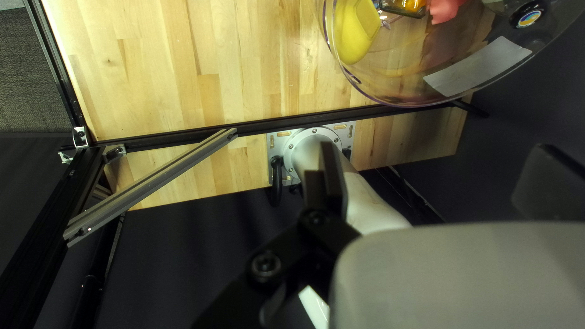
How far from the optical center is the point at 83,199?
424mm

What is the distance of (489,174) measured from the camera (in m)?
0.709

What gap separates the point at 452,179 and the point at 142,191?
708 mm

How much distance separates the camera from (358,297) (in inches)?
2.55

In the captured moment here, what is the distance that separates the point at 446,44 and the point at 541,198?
58.7cm

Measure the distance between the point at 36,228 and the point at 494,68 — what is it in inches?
23.57

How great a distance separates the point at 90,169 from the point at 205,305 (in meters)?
0.378

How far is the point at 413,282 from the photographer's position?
2.60 inches

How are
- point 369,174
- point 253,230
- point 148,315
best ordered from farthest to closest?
point 369,174 → point 253,230 → point 148,315

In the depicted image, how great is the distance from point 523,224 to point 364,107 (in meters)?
0.597

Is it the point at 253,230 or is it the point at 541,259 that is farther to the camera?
the point at 253,230

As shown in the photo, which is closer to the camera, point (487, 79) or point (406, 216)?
point (487, 79)

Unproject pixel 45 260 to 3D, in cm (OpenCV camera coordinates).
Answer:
(-24.4, 9.7, 32.2)

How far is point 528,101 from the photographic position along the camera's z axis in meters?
0.616

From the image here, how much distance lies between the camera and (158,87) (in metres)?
0.527

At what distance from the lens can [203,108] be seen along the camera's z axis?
56.5 cm

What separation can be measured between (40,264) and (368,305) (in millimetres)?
371

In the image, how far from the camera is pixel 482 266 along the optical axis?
6.8 centimetres

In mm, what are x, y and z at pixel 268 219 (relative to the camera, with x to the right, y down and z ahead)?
(-57, 155, 890)

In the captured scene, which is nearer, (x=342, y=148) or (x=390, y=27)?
(x=390, y=27)

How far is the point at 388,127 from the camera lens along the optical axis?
27.33 inches

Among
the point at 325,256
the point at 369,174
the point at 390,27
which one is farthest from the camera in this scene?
the point at 369,174

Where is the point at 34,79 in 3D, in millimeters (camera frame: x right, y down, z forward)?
(-1004, -327, 1272)
